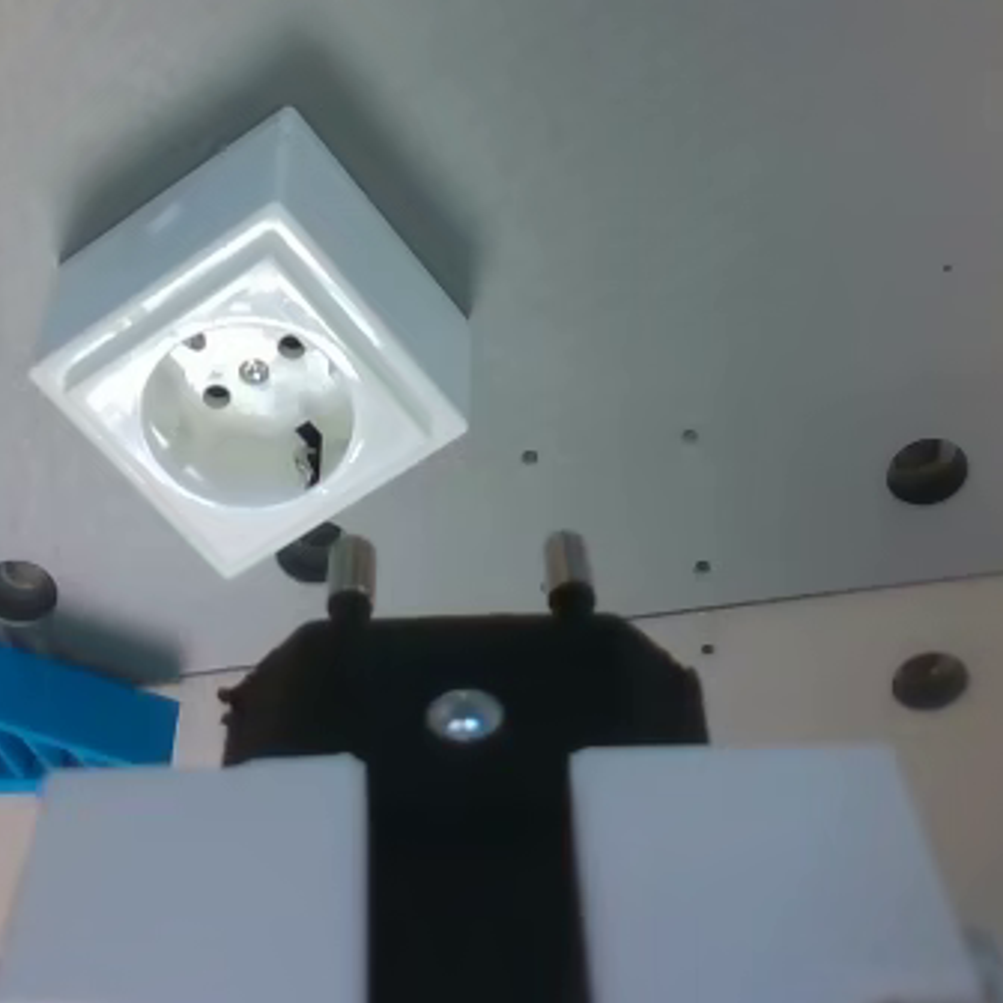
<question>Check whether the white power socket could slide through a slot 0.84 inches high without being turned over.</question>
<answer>No.</answer>
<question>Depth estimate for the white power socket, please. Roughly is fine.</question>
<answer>14 inches.</answer>
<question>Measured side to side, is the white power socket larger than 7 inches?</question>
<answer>No.</answer>
